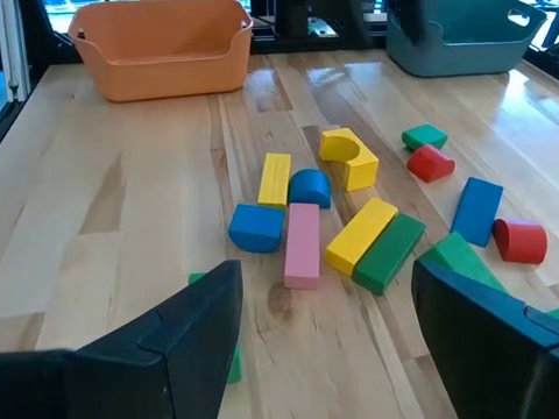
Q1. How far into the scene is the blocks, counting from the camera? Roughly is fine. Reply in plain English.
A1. Roughly 29 cm from the viewpoint.

